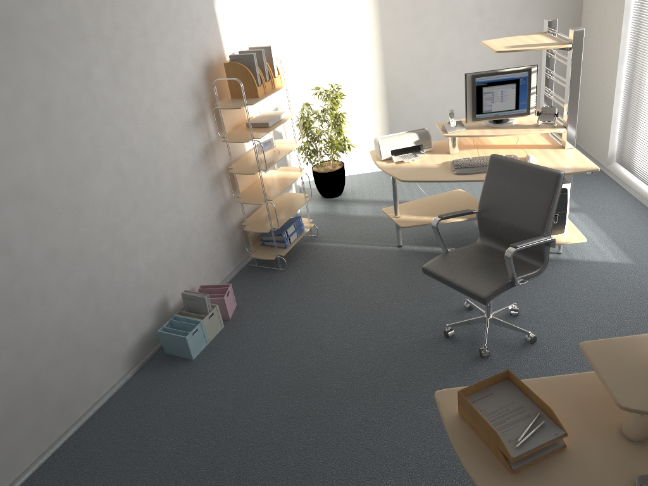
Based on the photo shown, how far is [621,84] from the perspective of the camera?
497cm

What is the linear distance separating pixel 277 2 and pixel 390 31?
1.13 meters

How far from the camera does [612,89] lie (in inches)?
198

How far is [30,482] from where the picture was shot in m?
3.04

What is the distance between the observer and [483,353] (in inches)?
132

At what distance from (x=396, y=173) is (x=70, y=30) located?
2.31 metres

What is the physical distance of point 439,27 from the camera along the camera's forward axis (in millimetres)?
5469

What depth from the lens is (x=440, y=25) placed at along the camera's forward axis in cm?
546

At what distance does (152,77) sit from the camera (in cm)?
363

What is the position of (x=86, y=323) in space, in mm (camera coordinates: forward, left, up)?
(3362, 1423, -480)

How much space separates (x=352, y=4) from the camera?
211 inches

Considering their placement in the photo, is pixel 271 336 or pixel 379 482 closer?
pixel 379 482

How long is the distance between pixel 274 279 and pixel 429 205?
55.6 inches

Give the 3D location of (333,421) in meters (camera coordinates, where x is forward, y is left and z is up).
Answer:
(3.12, -0.05, -0.99)

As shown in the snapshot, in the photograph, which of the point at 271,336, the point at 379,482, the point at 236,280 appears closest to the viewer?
the point at 379,482

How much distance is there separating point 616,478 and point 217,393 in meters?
2.30

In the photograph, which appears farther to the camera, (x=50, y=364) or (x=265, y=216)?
(x=265, y=216)

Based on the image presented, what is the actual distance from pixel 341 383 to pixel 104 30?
250 centimetres

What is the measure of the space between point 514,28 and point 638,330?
335 centimetres

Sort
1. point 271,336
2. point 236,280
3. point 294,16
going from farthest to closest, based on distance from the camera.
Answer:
point 294,16, point 236,280, point 271,336

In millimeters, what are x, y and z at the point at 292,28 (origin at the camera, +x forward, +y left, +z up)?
(5443, 304, 2084)

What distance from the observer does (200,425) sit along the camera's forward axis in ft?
10.6

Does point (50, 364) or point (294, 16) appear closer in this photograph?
point (50, 364)
